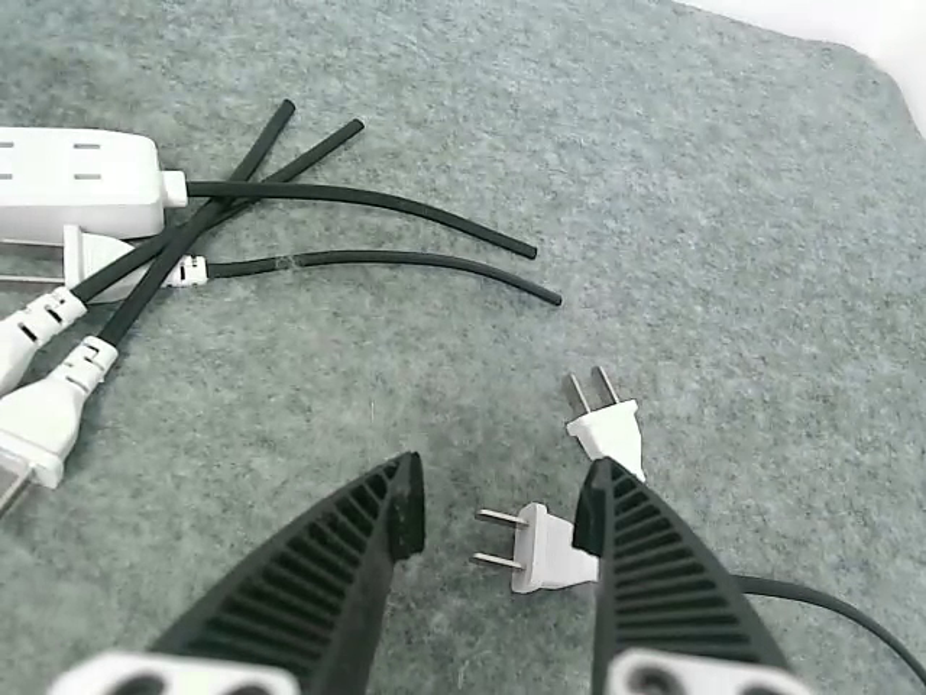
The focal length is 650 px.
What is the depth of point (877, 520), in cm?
25.5
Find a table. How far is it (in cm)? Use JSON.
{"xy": [751, 217], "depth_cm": 33.8}
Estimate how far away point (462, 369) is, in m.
0.225
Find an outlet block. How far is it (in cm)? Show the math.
Pixel: (73, 180)
Edges: (91, 232), (95, 129)
Apparent span = sqrt((95 - 91)^2 + (232 - 129)^2) = 103 px
True span: about 3.2 cm
Distance = focal length * true span / apparent span = 650 * 3.2 / 103 = 20.2 cm
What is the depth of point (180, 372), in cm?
19.0
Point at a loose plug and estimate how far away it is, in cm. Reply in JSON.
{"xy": [544, 548], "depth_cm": 18.7}
